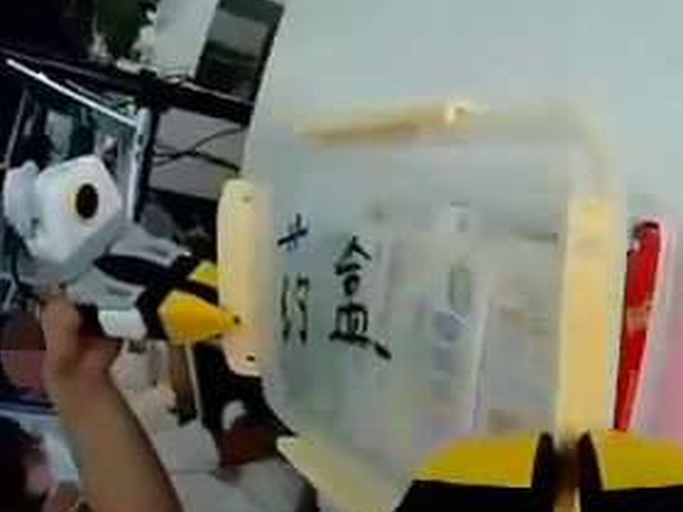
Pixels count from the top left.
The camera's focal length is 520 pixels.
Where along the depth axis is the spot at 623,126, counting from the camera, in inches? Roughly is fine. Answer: That's 8 in.
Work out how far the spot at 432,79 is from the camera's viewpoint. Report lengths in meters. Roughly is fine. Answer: 0.34 m.
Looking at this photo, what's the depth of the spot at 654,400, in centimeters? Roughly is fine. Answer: I'd say 19 cm.
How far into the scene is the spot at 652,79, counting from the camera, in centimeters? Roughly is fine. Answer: It's roughly 20 cm from the lens.
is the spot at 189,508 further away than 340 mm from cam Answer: yes
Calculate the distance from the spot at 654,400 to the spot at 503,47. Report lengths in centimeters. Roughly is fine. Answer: Around 22 cm, point to point.
